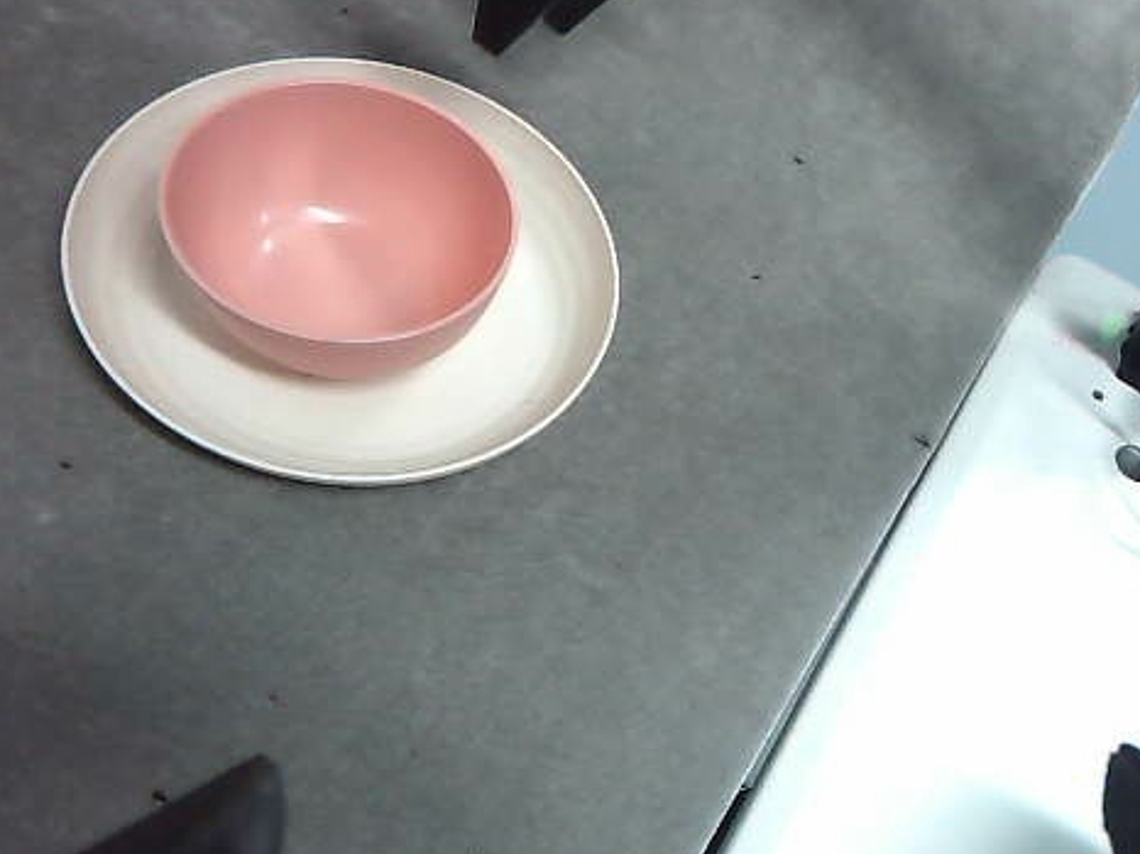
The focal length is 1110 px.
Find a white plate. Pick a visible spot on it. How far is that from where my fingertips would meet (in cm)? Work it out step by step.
Where the fingertips would meet: pixel (707, 782), depth ≈ 12.3 cm
White plate: pixel (439, 417), depth ≈ 41.9 cm
Ahead = object depth − fingertip depth = 41.9 − 12.3 = 29.6 cm
Right of the fingertips ≈ -9.9 cm
Down from the fingertips ≈ -6.7 cm
Distance = √(ahead² + right² + down²) = √(29.6² + (-9.9)² + (-6.7)²) = 31.9 cm
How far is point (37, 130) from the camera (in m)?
0.44
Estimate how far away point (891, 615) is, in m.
0.43
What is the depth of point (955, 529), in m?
0.46
